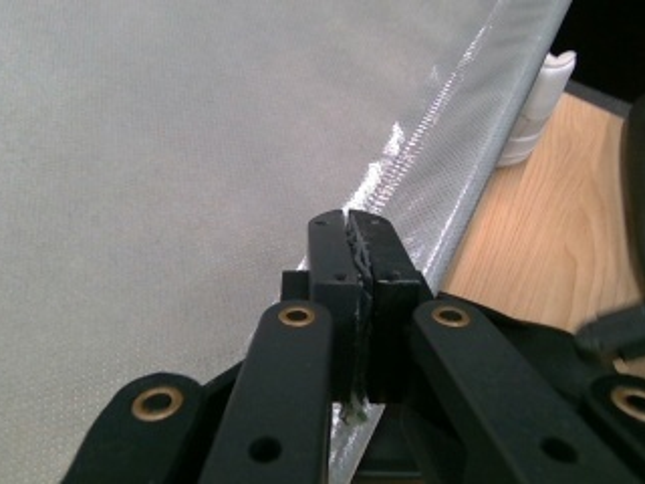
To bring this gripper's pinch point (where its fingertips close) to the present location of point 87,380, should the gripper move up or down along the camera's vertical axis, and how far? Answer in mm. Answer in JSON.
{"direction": "down", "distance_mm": 29}

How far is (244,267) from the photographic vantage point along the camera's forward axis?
0.378ft

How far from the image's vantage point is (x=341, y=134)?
14.2 centimetres

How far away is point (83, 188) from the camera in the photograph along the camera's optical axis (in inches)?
4.69

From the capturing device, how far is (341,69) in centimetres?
15.7

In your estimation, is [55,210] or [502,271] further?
[502,271]

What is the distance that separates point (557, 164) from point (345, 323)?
41.4 centimetres

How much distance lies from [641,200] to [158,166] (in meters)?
0.410

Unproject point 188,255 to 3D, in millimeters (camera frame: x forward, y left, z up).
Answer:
(114, 36, -3)

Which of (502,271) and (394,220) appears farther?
(502,271)

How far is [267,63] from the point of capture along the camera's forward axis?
0.153 metres

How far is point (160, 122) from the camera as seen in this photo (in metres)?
0.134

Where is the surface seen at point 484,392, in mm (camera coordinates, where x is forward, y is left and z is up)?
(57, -21, -19)

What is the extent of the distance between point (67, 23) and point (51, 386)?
127mm

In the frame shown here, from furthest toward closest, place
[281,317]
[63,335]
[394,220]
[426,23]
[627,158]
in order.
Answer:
[627,158], [426,23], [394,220], [63,335], [281,317]

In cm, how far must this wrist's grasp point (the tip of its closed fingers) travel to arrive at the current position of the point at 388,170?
3.8

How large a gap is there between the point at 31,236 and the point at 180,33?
3.54 inches

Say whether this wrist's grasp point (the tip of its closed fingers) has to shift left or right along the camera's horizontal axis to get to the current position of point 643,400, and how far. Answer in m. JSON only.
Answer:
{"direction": "right", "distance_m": 0.037}

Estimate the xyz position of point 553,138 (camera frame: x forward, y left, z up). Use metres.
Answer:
(0.440, -0.227, 0.102)

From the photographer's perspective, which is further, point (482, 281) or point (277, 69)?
point (482, 281)

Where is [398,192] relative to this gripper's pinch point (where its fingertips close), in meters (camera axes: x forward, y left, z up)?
(0.020, -0.018, 0.017)

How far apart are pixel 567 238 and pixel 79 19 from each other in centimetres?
37.9

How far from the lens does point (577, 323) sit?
0.339m

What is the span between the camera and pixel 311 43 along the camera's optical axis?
16.2cm

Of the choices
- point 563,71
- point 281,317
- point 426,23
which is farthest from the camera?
point 563,71

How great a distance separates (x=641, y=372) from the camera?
1.072ft

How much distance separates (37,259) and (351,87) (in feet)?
0.364
